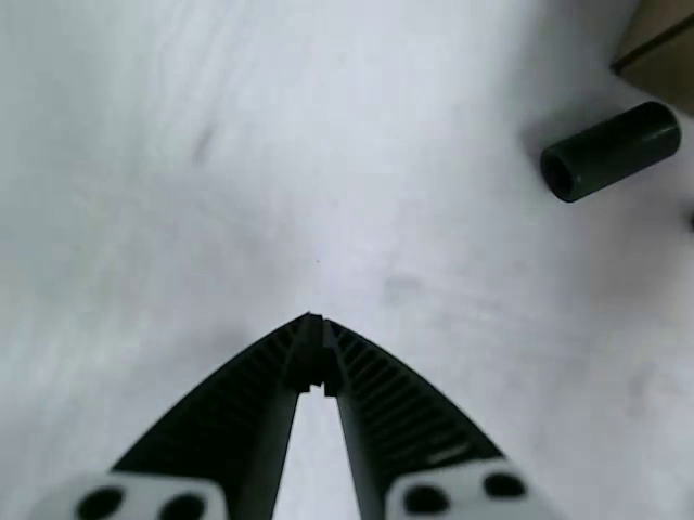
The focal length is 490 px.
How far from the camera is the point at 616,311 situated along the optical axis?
0.508 ft

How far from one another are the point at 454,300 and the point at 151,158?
102 mm

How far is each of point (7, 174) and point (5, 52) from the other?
1.46 inches

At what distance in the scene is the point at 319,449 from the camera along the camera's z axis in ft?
0.485

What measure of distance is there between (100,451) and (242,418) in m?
0.075

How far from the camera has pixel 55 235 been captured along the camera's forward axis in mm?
145

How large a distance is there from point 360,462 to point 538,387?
8.6 centimetres

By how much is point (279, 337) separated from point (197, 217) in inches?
1.94

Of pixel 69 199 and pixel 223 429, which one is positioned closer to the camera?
pixel 223 429

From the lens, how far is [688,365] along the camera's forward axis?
0.156 metres

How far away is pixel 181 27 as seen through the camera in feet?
0.488

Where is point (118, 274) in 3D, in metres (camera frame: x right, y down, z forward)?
(-0.067, 0.004, 0.145)

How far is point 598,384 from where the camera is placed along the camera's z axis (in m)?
0.154

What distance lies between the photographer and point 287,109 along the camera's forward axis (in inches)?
5.91

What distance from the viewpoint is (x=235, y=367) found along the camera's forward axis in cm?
11.0

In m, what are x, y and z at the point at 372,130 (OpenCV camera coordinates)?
(0.008, -0.040, 0.152)

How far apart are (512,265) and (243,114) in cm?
9.5

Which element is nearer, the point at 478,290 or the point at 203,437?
the point at 203,437

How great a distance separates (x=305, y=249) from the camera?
149 mm

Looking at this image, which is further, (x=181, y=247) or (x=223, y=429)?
(x=181, y=247)

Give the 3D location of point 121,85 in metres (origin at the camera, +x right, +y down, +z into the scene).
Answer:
(-0.067, -0.052, 0.147)
